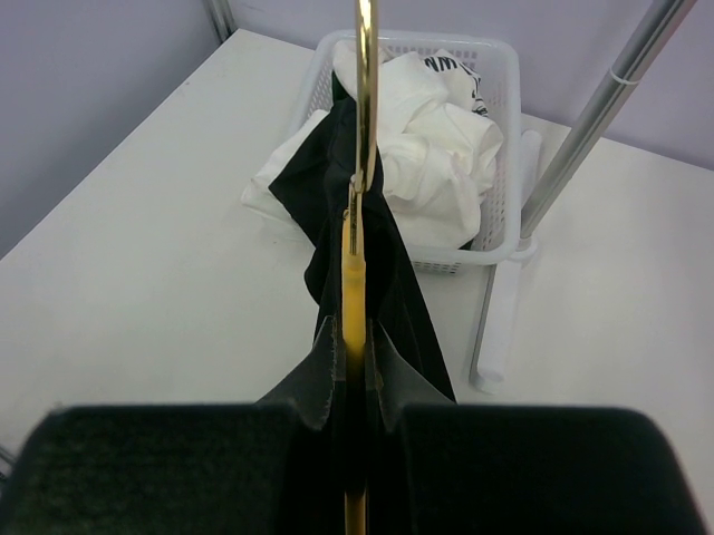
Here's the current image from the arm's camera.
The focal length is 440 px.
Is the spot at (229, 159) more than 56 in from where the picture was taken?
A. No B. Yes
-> A
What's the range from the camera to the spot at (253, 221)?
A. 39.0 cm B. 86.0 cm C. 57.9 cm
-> C
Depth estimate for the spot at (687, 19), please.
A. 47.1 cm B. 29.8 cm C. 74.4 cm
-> A
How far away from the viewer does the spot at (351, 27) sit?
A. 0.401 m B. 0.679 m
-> B
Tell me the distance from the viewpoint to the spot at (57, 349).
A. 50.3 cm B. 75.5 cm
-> A
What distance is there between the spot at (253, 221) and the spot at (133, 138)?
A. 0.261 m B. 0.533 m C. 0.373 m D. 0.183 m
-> A
